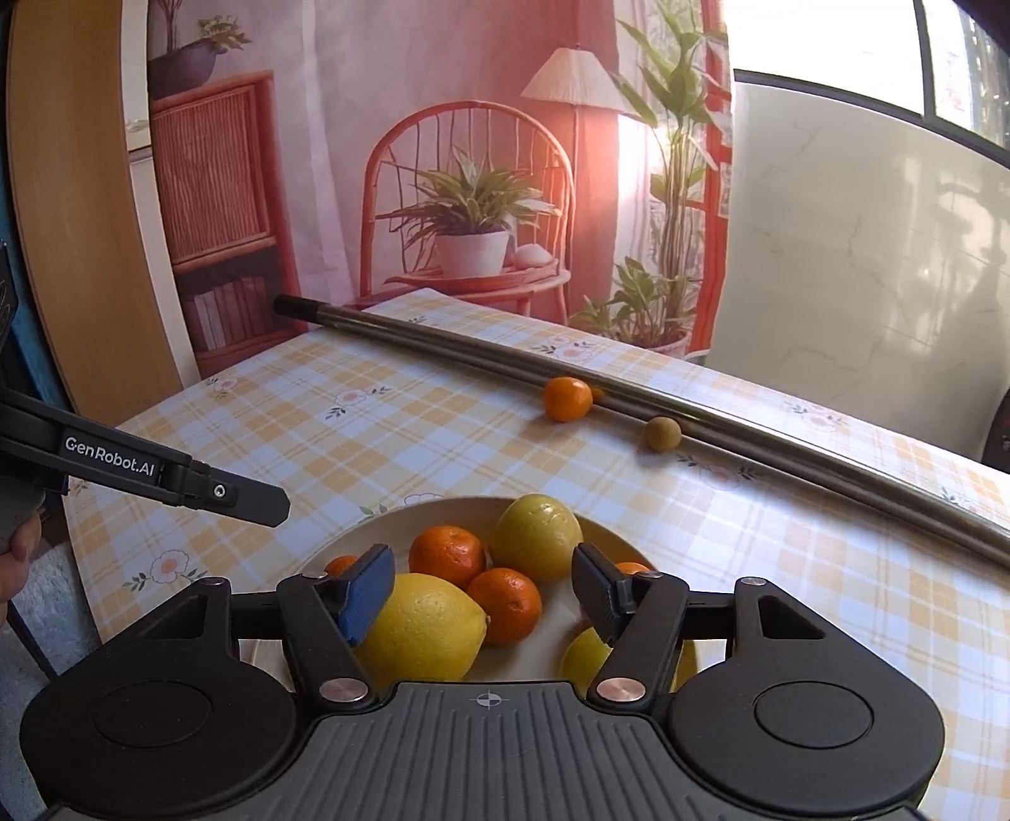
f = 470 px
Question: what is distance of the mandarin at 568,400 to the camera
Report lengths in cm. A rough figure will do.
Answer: approximately 36cm

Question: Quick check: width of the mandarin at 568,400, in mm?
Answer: approximately 38mm

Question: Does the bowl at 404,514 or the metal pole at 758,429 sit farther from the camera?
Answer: the metal pole

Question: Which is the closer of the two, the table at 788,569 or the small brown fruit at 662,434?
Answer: the table

